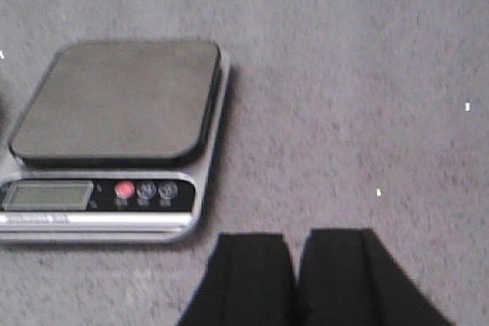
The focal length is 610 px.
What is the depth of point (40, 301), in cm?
37.5
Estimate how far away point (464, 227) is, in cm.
40.0
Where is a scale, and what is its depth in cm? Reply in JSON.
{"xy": [107, 163], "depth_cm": 41.9}
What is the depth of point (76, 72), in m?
0.489
